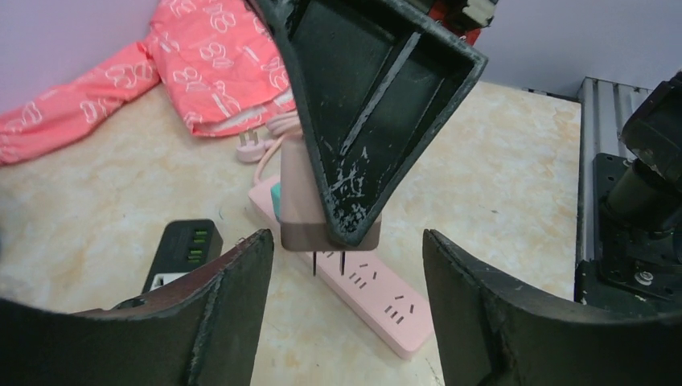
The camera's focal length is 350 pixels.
If I stand where the camera is, which way do I move my hand to go from the pink power strip at <380, 297> to the black power strip at <191, 244>, left or right? Left.
Seen from the camera, does reaching the pink power strip at <380, 297> from its right put the hand between the black power strip at <191, 244> and the pink power strip at <380, 297>? No.
